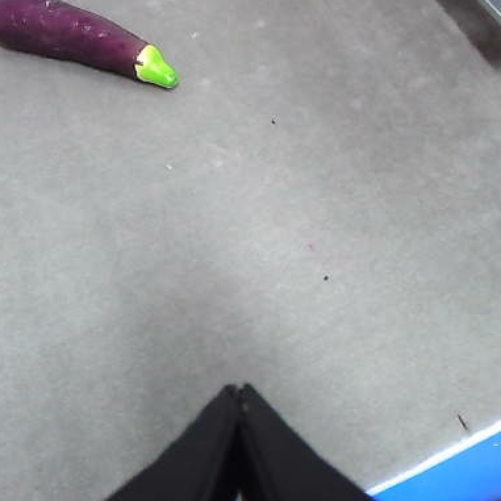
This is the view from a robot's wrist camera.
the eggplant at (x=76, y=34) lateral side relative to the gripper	left
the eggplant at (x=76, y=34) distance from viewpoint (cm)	44.8
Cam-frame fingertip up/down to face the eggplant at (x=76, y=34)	up
